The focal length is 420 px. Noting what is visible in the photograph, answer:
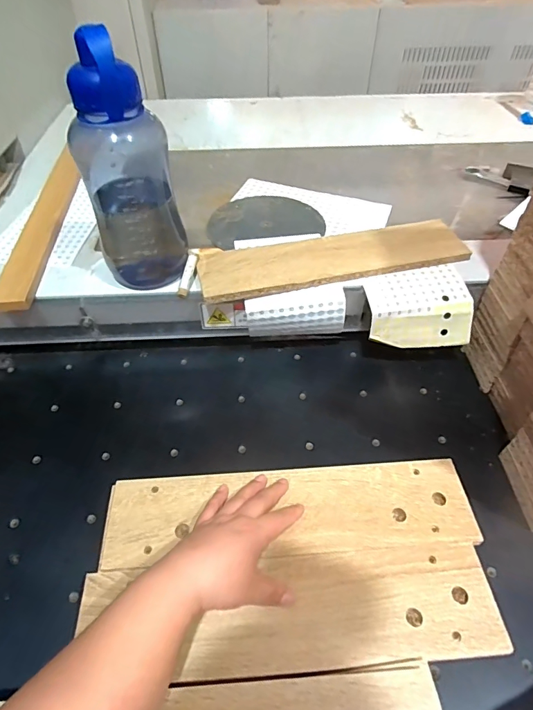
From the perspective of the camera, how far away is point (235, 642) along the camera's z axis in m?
0.362

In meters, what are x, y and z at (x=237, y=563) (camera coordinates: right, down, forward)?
(-0.024, 0.172, 0.344)

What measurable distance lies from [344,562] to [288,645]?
8.7 cm

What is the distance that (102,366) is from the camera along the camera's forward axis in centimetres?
59.7

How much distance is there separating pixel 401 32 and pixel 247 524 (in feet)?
7.048

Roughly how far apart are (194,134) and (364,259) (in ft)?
1.718

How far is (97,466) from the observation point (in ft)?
1.621

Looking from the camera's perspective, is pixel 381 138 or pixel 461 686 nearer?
pixel 461 686

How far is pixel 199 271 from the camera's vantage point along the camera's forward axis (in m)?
0.547

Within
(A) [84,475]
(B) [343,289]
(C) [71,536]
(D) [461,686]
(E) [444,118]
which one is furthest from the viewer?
(E) [444,118]

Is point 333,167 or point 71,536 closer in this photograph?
point 71,536

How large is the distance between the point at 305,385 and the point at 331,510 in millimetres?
185

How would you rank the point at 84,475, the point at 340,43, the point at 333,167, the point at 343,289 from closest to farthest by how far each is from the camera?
the point at 84,475
the point at 343,289
the point at 333,167
the point at 340,43

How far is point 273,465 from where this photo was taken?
497mm

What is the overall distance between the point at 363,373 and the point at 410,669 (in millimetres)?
343

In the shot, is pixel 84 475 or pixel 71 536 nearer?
pixel 71 536

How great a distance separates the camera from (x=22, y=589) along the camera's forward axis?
1.347 ft

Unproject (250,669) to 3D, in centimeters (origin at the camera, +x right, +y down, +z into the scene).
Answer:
(-1.3, 26.4, 35.0)

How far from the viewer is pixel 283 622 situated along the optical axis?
371mm

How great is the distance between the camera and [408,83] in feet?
6.289

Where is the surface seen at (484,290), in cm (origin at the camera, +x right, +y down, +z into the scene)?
(29.4, -8.7, 56.3)

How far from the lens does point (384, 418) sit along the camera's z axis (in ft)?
1.784

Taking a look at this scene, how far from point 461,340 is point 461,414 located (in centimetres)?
9.8
